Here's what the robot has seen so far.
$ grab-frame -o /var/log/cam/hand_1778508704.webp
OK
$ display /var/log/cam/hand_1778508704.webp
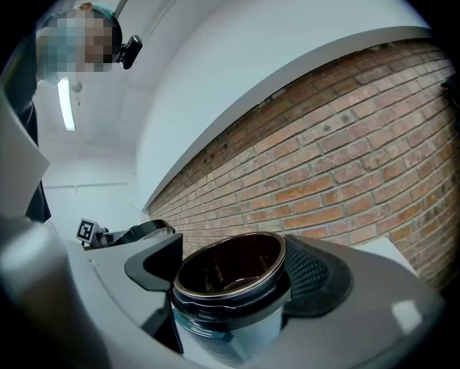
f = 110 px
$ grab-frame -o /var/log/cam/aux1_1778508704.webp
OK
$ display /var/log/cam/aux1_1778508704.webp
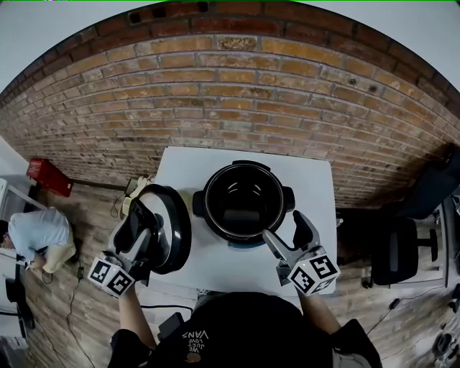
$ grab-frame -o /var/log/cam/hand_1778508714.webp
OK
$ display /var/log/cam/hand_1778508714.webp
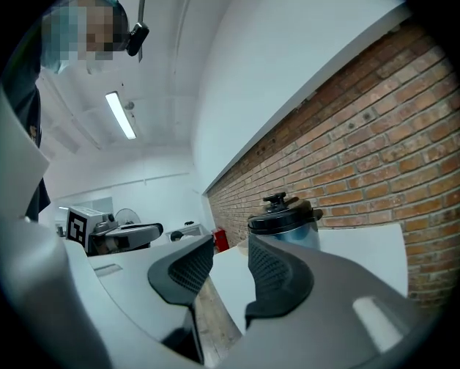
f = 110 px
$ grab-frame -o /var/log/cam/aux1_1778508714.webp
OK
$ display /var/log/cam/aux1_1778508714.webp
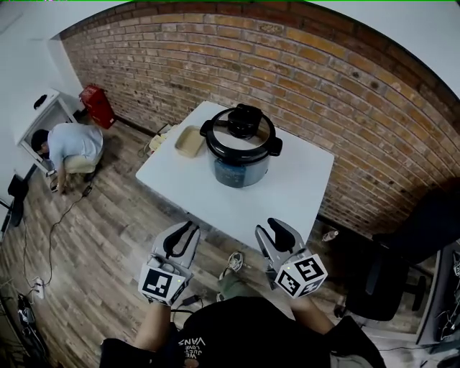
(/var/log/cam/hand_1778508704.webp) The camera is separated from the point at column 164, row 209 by 134 cm.
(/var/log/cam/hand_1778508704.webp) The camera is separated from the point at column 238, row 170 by 55 cm.
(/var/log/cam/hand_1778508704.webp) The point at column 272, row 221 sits 46 cm from the camera.
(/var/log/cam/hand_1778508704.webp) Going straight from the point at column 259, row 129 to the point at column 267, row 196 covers 30 cm.
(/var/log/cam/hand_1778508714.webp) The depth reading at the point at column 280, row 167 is 72 cm.
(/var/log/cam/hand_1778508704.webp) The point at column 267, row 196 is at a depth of 47 cm.
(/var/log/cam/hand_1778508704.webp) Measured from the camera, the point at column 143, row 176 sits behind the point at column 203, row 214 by 71 cm.
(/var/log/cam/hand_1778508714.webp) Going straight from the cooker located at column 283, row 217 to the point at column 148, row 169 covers 340 cm.
